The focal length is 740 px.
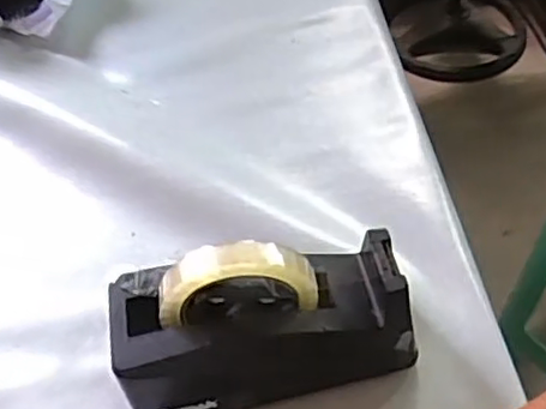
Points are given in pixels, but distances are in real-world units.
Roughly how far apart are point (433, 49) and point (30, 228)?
162.1 centimetres

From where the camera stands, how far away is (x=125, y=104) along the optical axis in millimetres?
768

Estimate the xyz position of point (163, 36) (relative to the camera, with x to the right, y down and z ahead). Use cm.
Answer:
(-12.5, -19.3, 84.9)

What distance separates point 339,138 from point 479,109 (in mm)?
1326

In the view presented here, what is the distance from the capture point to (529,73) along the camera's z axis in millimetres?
2077

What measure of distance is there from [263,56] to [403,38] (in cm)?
137.5

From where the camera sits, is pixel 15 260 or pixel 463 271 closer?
pixel 463 271

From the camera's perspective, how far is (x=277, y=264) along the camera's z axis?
473mm

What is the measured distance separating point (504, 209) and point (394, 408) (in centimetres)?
126.0

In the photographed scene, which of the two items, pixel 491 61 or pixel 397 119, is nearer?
pixel 397 119

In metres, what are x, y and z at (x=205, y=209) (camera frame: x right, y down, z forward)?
(-0.060, 0.004, 0.672)

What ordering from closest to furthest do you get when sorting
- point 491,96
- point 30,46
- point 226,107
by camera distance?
point 226,107, point 30,46, point 491,96

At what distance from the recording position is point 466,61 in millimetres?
2072

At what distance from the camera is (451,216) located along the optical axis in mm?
628

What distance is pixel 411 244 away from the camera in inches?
24.14

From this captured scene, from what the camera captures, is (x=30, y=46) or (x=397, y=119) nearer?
(x=397, y=119)

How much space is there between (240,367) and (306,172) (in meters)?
0.240

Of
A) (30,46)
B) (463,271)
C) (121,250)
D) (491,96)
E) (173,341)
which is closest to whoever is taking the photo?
(173,341)

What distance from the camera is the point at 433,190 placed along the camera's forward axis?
2.122 feet

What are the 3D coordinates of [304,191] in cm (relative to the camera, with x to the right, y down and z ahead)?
(2.9, -1.2, 67.5)

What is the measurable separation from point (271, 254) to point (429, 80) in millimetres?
1645

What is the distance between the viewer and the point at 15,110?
777mm

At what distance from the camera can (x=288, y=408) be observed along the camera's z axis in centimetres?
54.3
